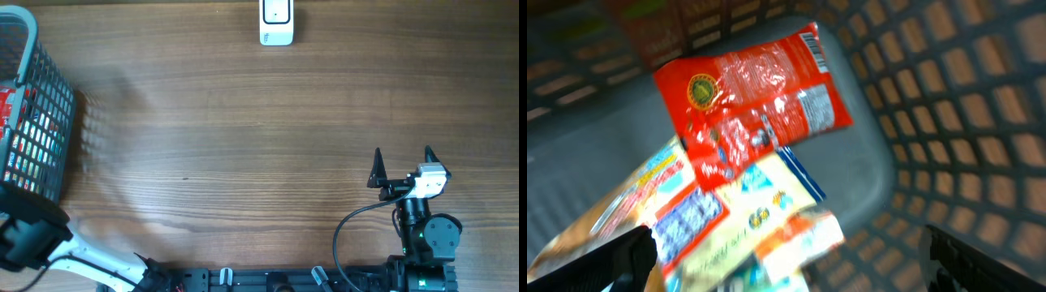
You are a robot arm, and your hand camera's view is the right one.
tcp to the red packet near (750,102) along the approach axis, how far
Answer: ~14.4 cm
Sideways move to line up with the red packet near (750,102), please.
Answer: 3.0 cm left
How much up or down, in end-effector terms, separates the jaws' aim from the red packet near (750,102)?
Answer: 0.8 cm up
